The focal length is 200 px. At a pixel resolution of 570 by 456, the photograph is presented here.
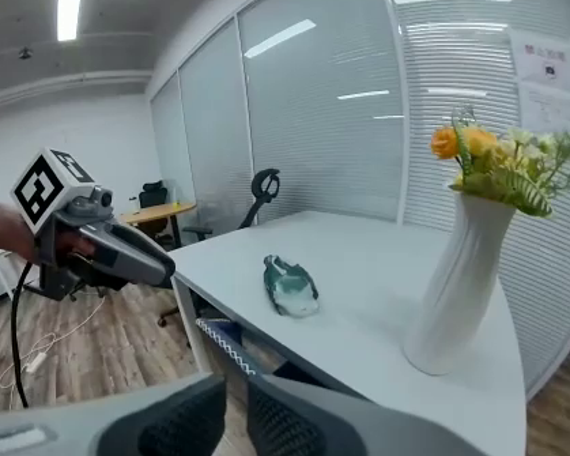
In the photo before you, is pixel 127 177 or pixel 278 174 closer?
pixel 278 174

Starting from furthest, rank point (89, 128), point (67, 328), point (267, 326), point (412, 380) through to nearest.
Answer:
point (89, 128) > point (67, 328) > point (267, 326) > point (412, 380)

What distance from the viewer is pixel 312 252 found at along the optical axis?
68.6 cm

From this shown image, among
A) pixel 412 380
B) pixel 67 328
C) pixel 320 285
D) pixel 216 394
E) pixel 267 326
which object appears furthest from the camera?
pixel 67 328

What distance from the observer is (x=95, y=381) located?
662 mm

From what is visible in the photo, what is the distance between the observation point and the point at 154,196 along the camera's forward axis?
2.850m

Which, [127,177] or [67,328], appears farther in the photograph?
[127,177]

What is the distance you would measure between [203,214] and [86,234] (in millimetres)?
2417

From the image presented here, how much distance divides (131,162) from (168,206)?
143.4 centimetres

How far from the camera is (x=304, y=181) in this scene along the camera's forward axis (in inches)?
56.90

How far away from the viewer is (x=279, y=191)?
159.3 cm

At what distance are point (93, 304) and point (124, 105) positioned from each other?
3.080 meters

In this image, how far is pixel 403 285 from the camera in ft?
1.583

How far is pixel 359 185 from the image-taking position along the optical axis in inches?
47.73

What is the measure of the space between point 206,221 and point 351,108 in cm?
193.8

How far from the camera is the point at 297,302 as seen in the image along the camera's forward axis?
14.18 inches

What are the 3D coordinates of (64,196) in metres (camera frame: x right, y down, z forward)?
(-0.194, -0.042, 0.124)

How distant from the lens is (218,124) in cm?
186.1

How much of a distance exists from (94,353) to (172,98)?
295.5 centimetres

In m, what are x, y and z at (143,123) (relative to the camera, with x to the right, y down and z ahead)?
(-2.164, -1.841, 2.784)

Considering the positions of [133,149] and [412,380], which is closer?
[412,380]

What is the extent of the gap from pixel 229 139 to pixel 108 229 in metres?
1.849

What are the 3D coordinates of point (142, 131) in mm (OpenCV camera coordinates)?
(-2187, -1699, 2785)
